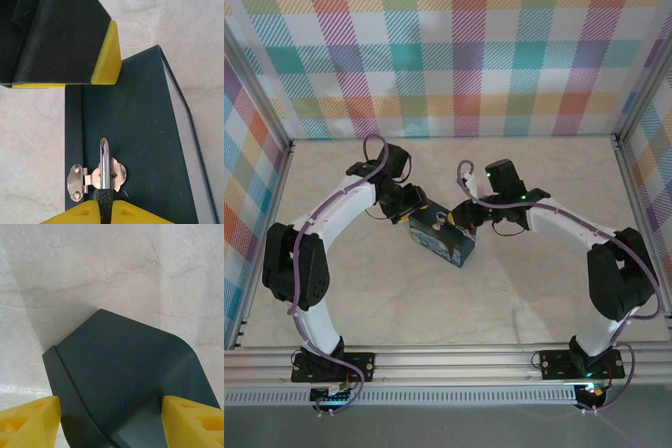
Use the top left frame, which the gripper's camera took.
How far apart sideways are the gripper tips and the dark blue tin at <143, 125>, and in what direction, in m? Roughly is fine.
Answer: Right 0.02 metres
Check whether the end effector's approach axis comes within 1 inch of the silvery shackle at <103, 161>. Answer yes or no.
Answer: Yes
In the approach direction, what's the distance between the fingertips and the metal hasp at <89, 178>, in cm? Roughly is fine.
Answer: 3 centimetres
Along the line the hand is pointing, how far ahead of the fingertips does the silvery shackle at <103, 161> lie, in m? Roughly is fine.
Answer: 0.02 metres
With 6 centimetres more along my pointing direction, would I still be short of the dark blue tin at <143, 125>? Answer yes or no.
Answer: No
